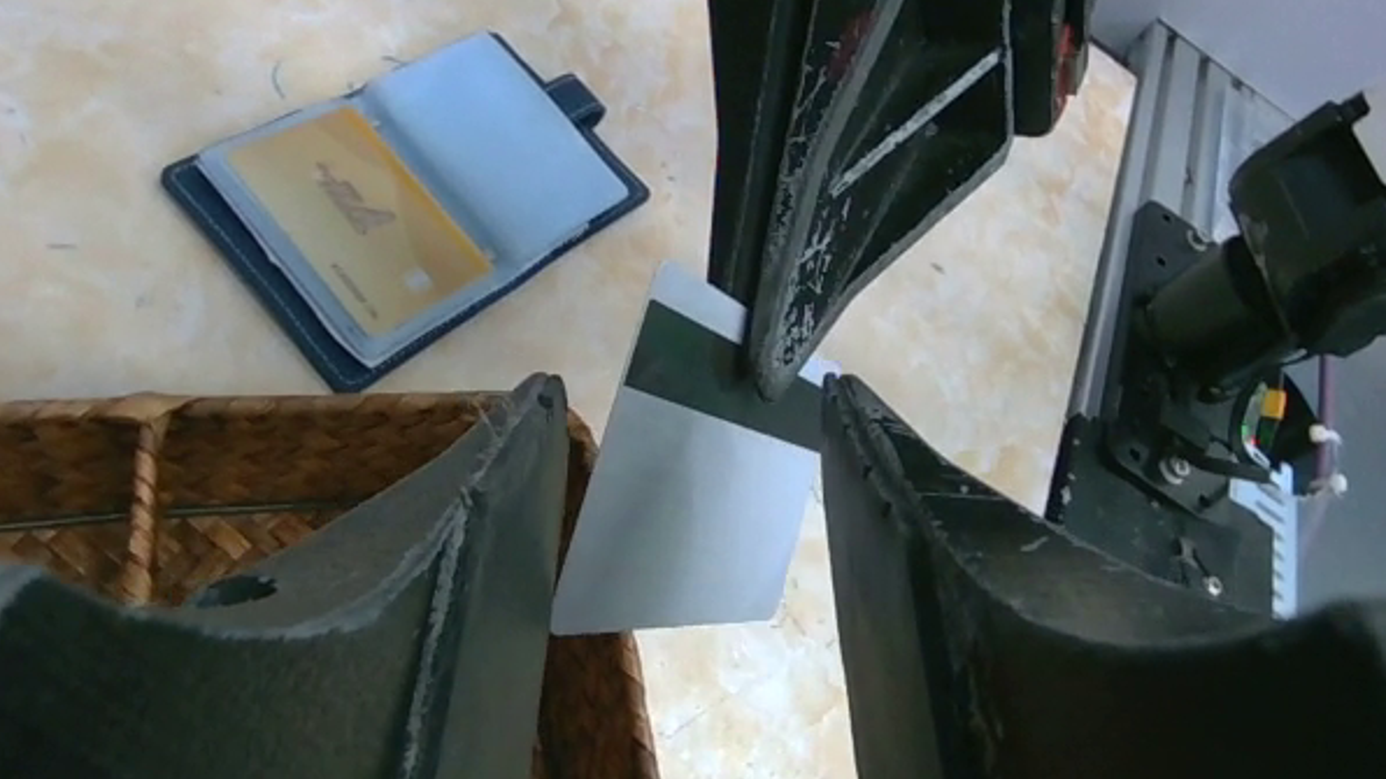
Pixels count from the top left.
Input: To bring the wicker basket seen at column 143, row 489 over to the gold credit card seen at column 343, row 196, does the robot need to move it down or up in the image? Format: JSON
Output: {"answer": "up"}
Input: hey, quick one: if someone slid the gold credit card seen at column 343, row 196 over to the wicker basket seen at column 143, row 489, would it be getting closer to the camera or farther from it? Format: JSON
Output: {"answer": "closer"}
